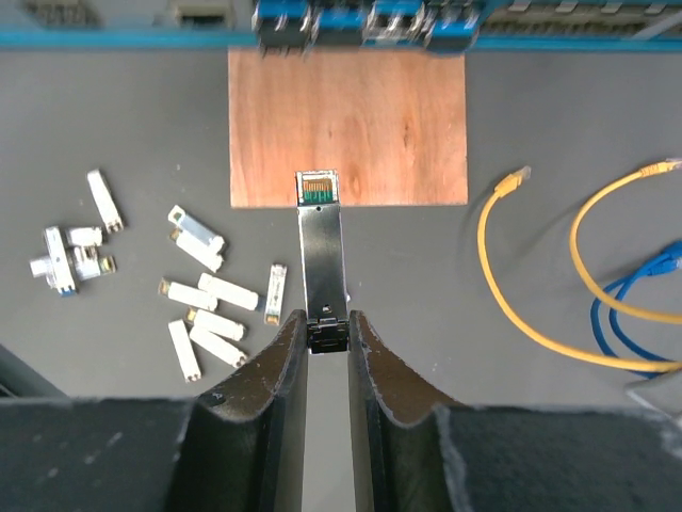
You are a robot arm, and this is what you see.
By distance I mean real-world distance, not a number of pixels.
distance from the spot at pixel (132,322) to the spot at pixel (363,121) is roughly 11.1 inches
A straight line from the spot at pixel (607,255) to the spot at pixel (644,150) would be 4.4 inches long.
The spot at pixel (512,252) has a depth from the camera of 16.2 inches.
The spot at pixel (91,132) sits 14.7 inches from the camera.
From where the picture was taken, the spot at pixel (226,76) is about 15.0 inches away.
